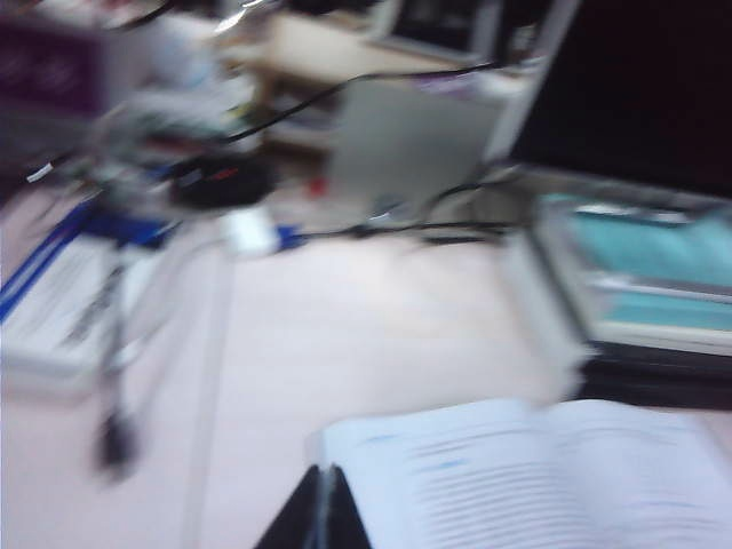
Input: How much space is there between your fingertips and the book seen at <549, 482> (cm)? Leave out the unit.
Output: 34.4
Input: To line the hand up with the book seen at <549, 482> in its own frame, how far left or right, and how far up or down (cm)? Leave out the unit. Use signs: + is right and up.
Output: (13.7, -24.3)
